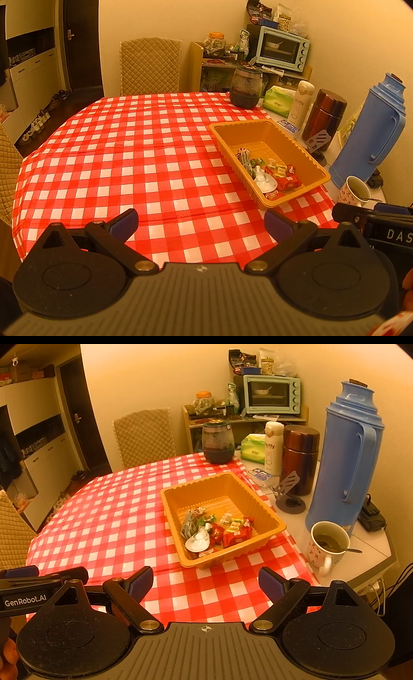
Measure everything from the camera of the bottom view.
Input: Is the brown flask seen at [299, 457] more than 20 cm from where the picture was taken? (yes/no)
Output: Yes
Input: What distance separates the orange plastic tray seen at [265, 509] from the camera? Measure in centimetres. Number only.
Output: 40.4
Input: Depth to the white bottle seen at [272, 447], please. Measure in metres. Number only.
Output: 0.571
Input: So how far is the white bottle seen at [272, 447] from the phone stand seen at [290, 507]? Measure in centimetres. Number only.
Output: 21.6
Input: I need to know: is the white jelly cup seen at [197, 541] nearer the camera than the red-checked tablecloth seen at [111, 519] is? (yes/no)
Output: Yes
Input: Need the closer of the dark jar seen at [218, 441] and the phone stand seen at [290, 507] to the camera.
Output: phone stand
